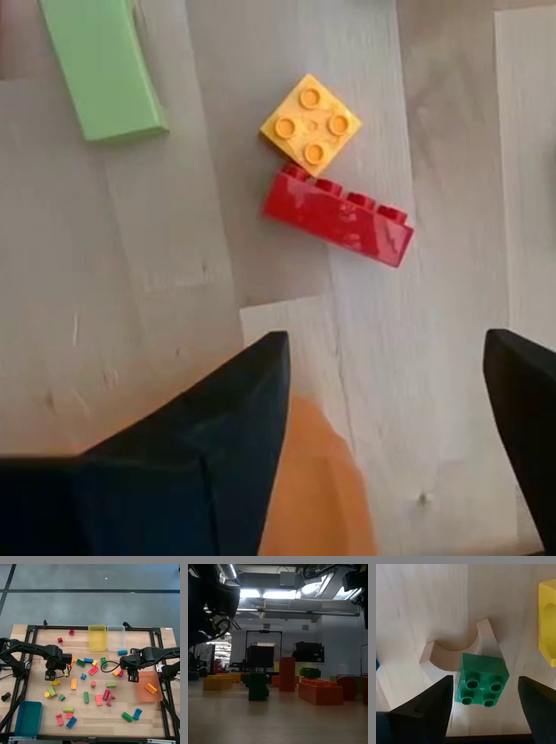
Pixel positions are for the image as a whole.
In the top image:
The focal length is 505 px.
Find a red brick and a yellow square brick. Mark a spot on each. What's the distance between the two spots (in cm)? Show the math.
Red brick: pixel (340, 218), depth ≈ 21.5 cm
Yellow square brick: pixel (314, 121), depth ≈ 21.4 cm
Gap across the image ≈ 4.3 cm
Depth gap = 21.5 - 21.4 = 0.1 cm
Distance = √(gap across the image² + depth gap²) = √(4.3² + 0.1²) = 4.3 cm
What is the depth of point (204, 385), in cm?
7.8
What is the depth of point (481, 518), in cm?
29.9
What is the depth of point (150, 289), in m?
0.236
